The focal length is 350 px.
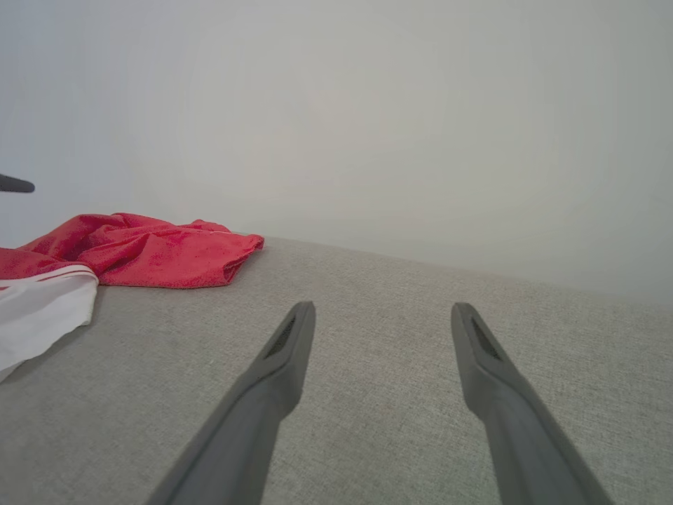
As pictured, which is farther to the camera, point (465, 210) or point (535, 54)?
point (465, 210)

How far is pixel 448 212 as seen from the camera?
1.500 ft

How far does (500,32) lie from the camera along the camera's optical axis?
331 mm

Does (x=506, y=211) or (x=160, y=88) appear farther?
(x=160, y=88)

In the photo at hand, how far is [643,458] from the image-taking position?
0.136 m

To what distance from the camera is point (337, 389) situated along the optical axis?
20.2cm

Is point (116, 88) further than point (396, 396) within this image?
Yes

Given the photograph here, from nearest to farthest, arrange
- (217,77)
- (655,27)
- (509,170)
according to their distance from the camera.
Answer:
(655,27)
(509,170)
(217,77)

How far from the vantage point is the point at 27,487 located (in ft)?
0.635

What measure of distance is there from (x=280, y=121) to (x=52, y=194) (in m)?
0.644

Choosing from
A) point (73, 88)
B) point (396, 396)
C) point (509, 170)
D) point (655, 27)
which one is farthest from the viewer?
point (73, 88)

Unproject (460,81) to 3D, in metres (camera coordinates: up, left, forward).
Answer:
(0.193, -0.140, 0.375)

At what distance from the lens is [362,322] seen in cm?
25.3

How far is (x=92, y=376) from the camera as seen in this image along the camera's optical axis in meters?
0.258

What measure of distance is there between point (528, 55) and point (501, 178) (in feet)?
0.433

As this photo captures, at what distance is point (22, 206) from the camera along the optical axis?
0.816 m

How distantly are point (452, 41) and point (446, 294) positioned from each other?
0.282 metres

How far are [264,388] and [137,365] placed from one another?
0.222m

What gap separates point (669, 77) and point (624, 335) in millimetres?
253

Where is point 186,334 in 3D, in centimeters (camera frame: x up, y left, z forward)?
(-6.3, 11.4, 27.7)

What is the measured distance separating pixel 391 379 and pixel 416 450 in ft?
0.146

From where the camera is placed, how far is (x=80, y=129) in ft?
2.482

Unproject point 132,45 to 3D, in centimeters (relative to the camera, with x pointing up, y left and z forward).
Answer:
(34.7, 34.2, 60.7)
